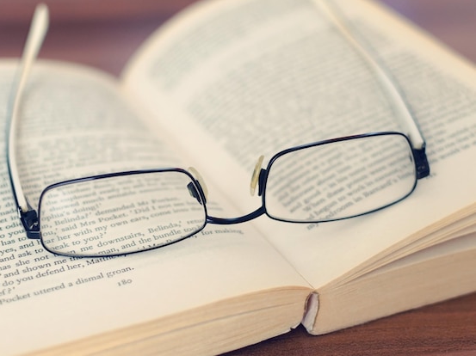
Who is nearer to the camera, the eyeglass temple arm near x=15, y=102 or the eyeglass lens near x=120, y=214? the eyeglass lens
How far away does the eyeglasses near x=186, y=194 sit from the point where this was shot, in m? 0.308 metres
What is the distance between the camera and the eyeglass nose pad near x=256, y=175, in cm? 30.5 centimetres
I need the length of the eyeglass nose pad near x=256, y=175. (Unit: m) 0.013 metres
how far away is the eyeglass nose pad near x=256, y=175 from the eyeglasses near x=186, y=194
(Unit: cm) 2.4 centimetres
